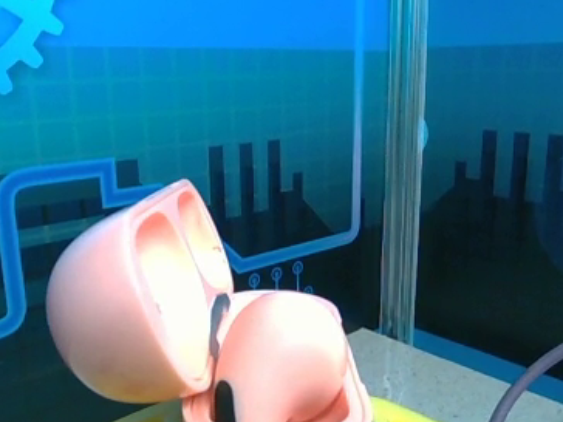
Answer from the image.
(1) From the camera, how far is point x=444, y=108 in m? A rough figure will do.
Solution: 0.83 m
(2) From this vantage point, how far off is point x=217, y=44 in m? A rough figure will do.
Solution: 0.66 m
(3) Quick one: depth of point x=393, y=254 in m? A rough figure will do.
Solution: 0.90 m
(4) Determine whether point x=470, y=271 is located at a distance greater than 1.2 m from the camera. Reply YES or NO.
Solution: NO
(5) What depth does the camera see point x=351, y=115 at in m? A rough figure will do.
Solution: 0.82 m
